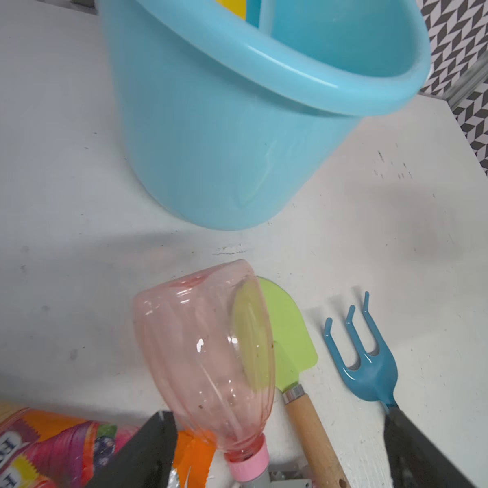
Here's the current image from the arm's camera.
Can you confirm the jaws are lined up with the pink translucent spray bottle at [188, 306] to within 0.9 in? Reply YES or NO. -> NO
